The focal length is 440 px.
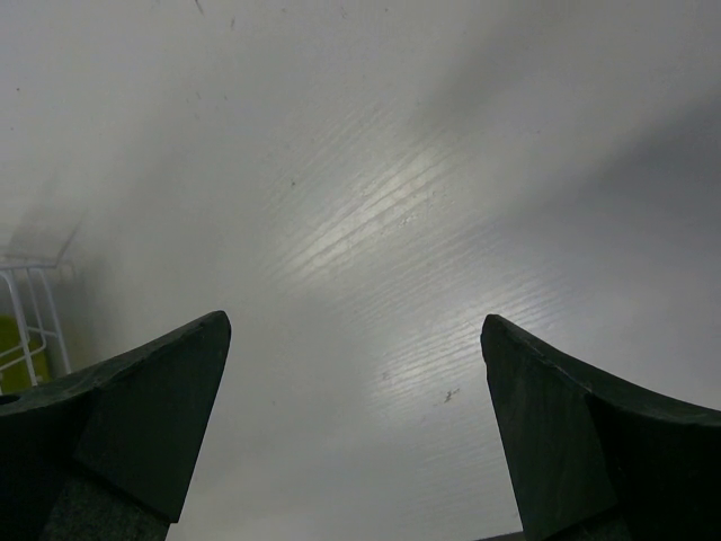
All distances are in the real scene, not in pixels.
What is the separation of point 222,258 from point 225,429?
14.7 centimetres

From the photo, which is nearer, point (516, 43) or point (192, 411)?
point (192, 411)

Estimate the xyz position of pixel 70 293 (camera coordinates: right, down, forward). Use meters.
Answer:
(-0.280, 0.024, 0.410)

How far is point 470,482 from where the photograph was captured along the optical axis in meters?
0.268

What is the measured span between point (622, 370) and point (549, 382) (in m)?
0.149

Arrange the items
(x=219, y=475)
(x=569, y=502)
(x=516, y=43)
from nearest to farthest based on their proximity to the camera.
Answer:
(x=569, y=502) < (x=516, y=43) < (x=219, y=475)

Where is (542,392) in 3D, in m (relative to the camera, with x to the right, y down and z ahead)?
(0.038, 0.027, 0.096)

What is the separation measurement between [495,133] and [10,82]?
0.402 meters

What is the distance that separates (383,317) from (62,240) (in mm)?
316

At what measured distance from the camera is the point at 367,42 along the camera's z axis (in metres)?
0.225

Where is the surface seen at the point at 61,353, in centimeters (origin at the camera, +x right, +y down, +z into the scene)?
(-31.3, 8.6, 44.4)

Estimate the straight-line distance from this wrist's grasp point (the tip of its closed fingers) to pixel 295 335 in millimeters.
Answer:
158

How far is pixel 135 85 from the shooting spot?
304 mm

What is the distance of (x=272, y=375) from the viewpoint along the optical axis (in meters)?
0.319

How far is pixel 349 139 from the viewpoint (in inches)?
9.58

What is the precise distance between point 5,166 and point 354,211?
1.192 feet

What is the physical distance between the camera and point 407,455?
0.284 m

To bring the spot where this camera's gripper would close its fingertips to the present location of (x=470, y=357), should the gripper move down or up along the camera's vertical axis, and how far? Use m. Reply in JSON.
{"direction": "down", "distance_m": 0.031}

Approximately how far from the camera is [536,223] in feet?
0.695

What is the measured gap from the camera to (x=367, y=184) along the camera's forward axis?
0.246m

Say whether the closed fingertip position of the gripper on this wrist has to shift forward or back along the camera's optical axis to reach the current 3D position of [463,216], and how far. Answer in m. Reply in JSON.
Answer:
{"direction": "forward", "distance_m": 0.077}

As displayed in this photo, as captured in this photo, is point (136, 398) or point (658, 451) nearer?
point (658, 451)

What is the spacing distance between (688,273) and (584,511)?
0.510 feet

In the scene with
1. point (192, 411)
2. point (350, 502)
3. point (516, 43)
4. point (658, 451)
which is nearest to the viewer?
point (658, 451)

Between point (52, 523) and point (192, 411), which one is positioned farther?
point (192, 411)

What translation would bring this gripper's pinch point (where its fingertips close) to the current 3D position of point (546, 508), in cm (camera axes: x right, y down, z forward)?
(4.3, 3.3, -5.6)

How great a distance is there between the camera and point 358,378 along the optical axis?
285mm
